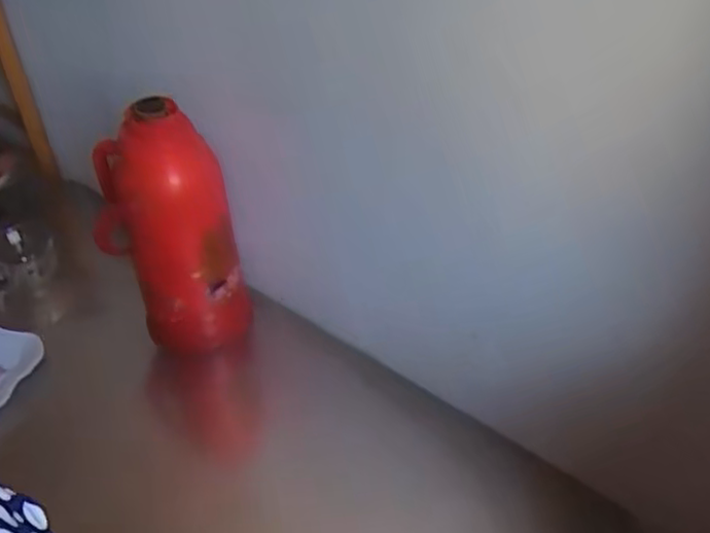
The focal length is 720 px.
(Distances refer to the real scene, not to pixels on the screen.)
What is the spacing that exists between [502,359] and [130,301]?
0.89 meters

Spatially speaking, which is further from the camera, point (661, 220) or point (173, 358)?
point (173, 358)

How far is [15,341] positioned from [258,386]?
14.40 inches

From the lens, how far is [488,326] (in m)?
1.01

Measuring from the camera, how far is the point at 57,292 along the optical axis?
52.12 inches

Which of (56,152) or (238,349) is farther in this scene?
(56,152)

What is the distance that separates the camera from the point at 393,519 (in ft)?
3.51

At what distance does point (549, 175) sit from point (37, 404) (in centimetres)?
87.9

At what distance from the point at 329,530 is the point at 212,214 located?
49.9 centimetres

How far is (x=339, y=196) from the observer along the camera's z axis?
35.04 inches

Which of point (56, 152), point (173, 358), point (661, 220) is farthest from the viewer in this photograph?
point (56, 152)

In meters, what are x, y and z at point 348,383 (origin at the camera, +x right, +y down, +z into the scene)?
(-0.010, 0.176, 1.093)

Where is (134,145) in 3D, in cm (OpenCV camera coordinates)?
(-29.0, -15.9, 95.1)

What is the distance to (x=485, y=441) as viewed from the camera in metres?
1.05

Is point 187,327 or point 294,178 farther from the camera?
point 187,327

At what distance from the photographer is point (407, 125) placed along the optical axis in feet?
2.12

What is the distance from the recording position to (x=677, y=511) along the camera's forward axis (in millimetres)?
857

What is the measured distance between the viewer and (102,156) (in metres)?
1.01

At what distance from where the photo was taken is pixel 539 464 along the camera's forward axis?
1.02 m

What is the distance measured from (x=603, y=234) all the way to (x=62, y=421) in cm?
86.8

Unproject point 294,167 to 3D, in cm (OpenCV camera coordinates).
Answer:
(-7.4, -12.3, 89.6)

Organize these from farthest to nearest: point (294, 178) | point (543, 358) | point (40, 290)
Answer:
point (40, 290)
point (543, 358)
point (294, 178)

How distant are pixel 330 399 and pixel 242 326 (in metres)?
0.17
